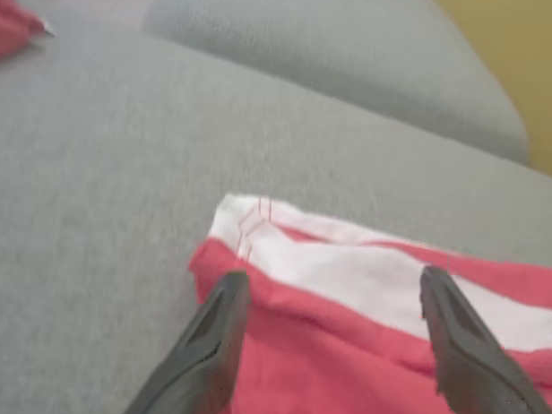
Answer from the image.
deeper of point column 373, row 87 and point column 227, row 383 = point column 373, row 87
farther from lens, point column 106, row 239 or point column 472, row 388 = point column 106, row 239
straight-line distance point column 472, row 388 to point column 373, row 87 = 51.4 centimetres
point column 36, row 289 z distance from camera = 16.0 centimetres
